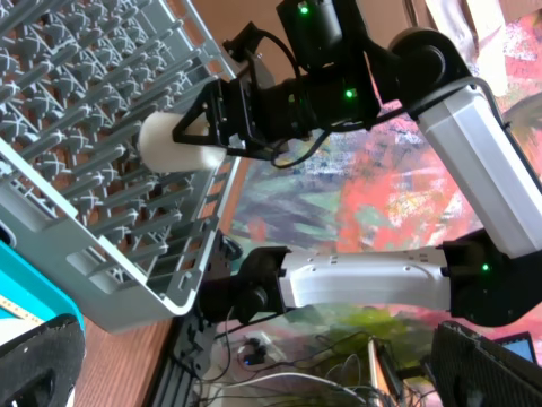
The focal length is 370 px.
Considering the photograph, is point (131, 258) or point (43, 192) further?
point (131, 258)

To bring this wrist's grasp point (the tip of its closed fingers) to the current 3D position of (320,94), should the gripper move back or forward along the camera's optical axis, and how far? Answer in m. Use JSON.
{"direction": "forward", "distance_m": 0.252}

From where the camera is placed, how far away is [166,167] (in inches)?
17.32

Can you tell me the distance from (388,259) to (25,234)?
378 millimetres

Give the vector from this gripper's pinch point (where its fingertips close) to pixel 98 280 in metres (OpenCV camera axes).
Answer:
(-0.166, 0.043, 0.260)

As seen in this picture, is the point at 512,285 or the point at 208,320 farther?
the point at 208,320

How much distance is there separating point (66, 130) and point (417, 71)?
38.6cm

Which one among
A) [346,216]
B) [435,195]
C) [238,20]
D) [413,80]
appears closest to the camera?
[413,80]

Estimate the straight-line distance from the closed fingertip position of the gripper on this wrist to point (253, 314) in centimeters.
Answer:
37.8

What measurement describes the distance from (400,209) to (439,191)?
0.373 ft

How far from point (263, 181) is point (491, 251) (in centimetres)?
73.1

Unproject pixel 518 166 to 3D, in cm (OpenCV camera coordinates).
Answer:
(22.8, -3.4, 34.2)

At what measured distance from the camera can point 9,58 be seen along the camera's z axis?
0.370 metres

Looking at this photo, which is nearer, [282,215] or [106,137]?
[106,137]

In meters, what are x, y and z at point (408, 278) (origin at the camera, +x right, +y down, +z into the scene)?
(0.152, 0.083, 0.412)

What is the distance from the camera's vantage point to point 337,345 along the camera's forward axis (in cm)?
145.1

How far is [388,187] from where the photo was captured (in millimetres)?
1016

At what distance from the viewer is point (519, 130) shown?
0.873 meters

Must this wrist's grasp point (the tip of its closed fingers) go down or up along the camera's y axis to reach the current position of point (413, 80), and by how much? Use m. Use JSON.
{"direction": "up", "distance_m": 0.138}

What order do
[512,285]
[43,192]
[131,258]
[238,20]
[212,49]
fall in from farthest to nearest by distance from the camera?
[238,20]
[212,49]
[131,258]
[512,285]
[43,192]

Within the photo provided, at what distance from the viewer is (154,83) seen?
1.931ft

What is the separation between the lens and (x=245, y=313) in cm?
45.8

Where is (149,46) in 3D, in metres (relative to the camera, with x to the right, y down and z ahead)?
(-0.175, -0.226, 0.522)

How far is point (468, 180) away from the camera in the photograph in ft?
1.161

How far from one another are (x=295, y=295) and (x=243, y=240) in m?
0.771

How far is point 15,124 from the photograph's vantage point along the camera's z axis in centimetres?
35.2

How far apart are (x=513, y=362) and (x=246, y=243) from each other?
1.153 meters
